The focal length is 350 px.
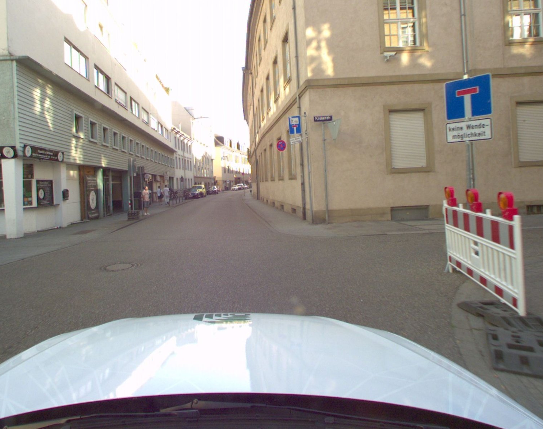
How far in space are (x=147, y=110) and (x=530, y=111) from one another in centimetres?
2863

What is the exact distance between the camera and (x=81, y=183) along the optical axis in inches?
677

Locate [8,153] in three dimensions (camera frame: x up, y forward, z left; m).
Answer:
(2.07, 10.77, 9.18)

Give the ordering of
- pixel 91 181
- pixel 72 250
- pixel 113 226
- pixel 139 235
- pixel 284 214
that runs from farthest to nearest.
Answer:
pixel 91 181 > pixel 284 214 > pixel 113 226 > pixel 139 235 > pixel 72 250

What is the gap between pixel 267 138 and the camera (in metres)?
23.2

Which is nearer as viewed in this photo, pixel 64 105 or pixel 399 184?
pixel 399 184

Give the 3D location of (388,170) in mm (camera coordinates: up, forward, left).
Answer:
(1556, 12913, -3956)

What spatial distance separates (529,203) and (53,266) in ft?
48.4

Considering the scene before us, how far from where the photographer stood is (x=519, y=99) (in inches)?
514

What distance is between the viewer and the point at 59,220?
47.8 feet

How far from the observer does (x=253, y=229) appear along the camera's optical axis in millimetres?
12039

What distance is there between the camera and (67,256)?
7.66m

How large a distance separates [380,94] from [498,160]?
14.9 ft

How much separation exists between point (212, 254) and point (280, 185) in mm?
11889

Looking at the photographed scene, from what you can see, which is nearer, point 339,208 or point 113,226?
point 339,208

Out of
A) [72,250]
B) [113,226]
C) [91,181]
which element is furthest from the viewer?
[91,181]

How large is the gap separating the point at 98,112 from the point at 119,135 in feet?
13.3

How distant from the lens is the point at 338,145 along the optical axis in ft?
41.3

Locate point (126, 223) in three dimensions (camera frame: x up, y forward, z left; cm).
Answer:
(-41, 1481, 651)

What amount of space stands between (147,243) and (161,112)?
33750 mm

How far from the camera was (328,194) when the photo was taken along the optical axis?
12.7 meters

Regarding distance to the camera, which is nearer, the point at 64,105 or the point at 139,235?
the point at 139,235

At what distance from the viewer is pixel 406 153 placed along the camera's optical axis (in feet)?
43.2
